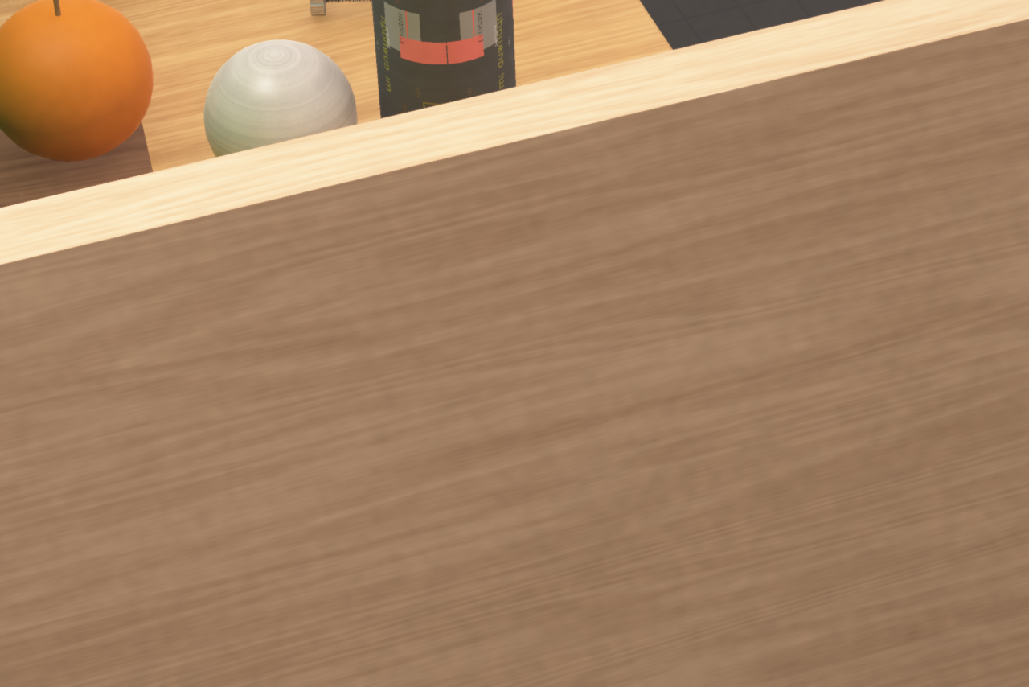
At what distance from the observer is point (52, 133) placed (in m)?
1.313

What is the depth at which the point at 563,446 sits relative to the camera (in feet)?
2.530

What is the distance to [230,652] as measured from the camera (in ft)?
2.550

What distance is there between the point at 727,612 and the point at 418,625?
92 mm

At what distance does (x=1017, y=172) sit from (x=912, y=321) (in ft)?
0.161

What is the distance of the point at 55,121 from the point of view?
1.308 m

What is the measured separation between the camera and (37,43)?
4.285 ft

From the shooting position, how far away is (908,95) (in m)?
0.735

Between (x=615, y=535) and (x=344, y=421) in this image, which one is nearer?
(x=344, y=421)

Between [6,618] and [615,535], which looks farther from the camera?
[615,535]

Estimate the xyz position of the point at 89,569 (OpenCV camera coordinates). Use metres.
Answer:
(-0.104, 0.055, 0.742)

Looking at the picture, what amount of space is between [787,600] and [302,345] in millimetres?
187

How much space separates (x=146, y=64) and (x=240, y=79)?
62mm

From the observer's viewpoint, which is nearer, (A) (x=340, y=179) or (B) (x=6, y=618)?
(A) (x=340, y=179)

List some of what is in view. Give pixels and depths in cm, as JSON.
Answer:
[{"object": "ball", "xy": [276, 97], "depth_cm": 128.2}]

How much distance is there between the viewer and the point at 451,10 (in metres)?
1.267

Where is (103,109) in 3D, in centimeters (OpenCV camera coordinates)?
(-17.8, -10.2, 131.1)

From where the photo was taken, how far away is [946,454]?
2.699 ft
